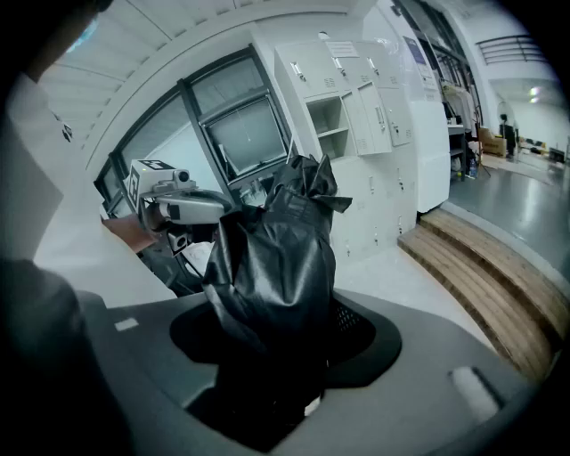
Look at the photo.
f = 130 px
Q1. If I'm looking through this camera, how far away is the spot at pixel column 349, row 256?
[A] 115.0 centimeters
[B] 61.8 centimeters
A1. A

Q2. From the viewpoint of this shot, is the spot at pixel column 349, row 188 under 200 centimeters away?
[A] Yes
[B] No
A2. A

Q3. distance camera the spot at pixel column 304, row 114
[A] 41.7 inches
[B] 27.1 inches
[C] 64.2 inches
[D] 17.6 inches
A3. B

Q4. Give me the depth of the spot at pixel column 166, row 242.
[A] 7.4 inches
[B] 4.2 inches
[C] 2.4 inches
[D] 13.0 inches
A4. A

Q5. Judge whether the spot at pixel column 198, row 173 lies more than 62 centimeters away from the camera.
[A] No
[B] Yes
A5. B

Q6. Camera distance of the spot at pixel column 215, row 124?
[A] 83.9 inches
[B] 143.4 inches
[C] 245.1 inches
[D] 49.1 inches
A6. D

